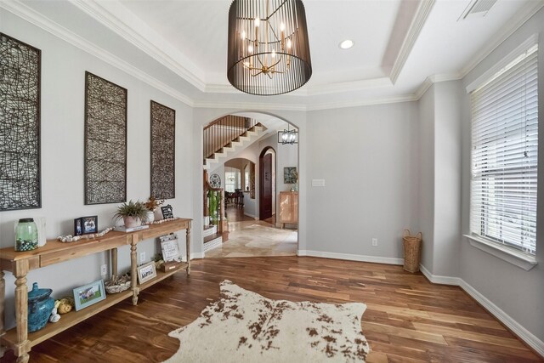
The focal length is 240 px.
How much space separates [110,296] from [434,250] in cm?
383

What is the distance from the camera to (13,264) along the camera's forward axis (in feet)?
5.28

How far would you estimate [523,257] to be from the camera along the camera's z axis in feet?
6.51

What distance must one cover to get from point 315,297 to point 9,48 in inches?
141

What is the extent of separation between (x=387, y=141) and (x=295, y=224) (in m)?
3.88

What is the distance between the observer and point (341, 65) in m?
3.40

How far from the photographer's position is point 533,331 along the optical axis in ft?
6.22

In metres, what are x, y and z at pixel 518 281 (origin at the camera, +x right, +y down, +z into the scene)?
(2.14, 0.87, 2.06)

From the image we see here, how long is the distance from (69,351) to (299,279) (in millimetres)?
2407

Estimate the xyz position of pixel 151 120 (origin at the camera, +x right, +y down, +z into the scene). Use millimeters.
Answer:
(-1654, -842, 3266)

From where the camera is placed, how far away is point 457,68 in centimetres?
287

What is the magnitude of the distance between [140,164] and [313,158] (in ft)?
8.94

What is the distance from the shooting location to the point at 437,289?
9.64 feet

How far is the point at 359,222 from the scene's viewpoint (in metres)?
4.00

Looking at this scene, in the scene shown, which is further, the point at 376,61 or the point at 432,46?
the point at 376,61

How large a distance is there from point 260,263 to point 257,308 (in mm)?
1456

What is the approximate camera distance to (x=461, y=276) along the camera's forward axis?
2975 mm

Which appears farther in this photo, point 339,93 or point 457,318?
point 339,93

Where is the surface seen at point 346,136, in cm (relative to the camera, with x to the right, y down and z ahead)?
(127, -77, 407)

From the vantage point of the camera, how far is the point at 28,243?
176 cm

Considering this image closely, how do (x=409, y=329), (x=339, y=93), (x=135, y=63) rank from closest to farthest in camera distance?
(x=409, y=329) → (x=135, y=63) → (x=339, y=93)

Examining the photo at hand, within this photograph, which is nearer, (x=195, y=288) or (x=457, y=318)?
(x=457, y=318)

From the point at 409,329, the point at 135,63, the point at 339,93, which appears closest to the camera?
the point at 409,329
